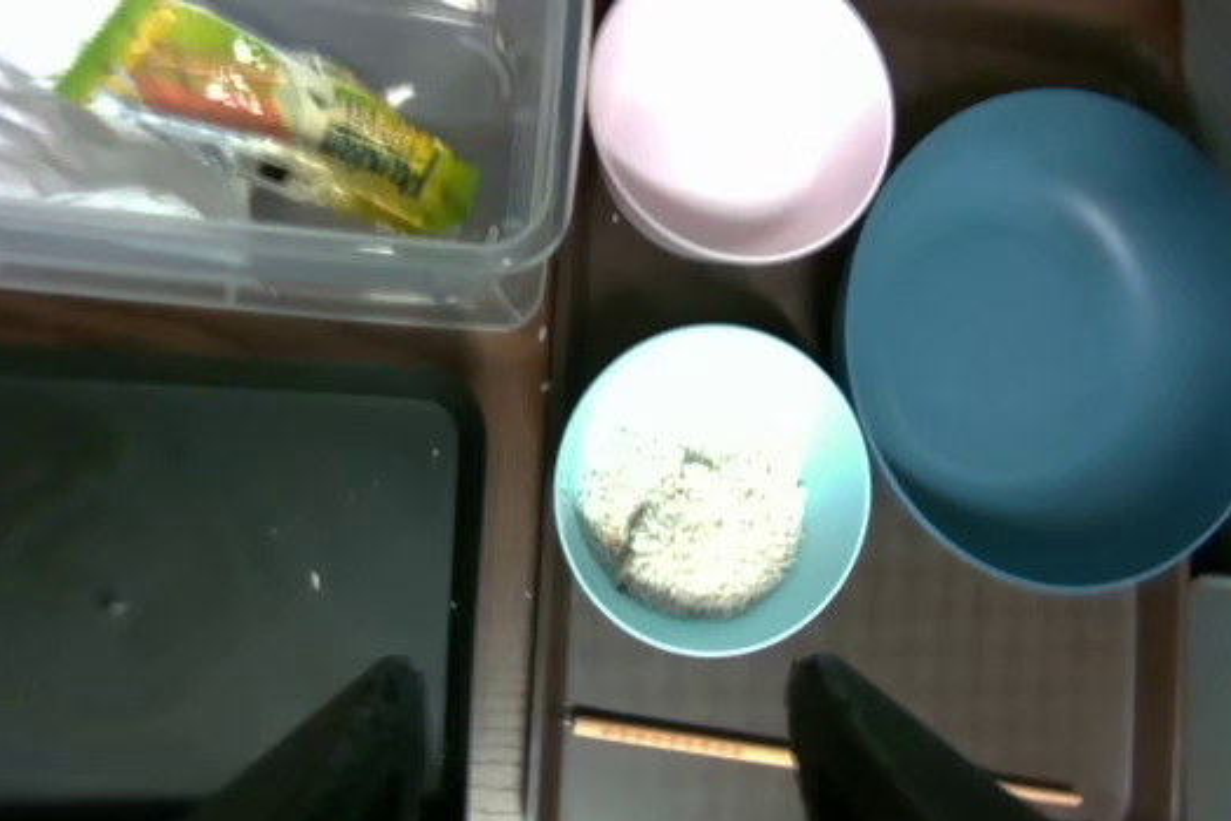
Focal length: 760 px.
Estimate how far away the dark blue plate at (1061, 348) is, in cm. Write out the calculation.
True span: about 19.1 cm
Edges: (904, 498), (1221, 181)
Span in pixels = sqrt((1221 - 904)^2 + (498 - 181)^2) = 448 px
Depth = focal length * true span / span in pixels = 760 * 19.1 / 448 = 32.4 cm
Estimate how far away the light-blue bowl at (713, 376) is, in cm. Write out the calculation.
True span: about 12.1 cm
Edges: (712, 327), (712, 655)
Span in pixels = 655 - 327 = 328 px
Depth = focal length * true span / span in pixels = 760 * 12.1 / 328 = 28.0 cm
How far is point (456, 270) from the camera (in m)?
0.219
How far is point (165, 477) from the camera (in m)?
0.288
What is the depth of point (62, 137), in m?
0.249
